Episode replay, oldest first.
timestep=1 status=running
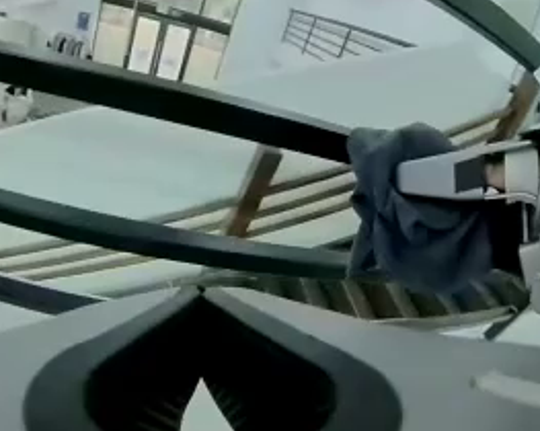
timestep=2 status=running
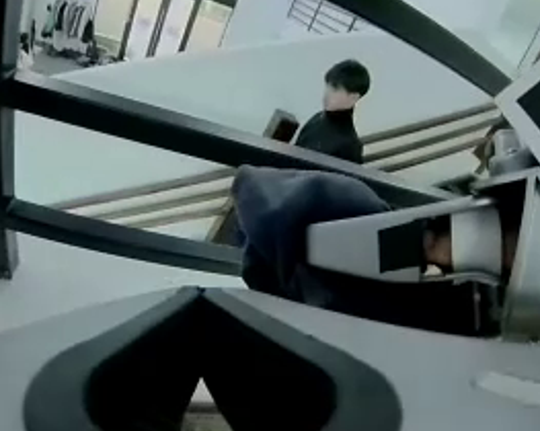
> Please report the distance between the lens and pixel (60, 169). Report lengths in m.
1.80
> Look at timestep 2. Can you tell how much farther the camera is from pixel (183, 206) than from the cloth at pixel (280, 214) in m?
2.07
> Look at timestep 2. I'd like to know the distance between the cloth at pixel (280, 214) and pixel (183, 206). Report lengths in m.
2.17
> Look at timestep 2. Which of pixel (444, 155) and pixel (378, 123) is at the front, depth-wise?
pixel (378, 123)
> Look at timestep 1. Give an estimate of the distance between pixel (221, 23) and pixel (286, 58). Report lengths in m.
1.95
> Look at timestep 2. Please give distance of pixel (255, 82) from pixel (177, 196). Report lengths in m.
1.00
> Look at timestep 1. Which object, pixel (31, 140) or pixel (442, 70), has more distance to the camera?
pixel (442, 70)
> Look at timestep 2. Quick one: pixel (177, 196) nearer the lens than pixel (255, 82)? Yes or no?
no
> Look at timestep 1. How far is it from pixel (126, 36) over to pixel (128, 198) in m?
6.46
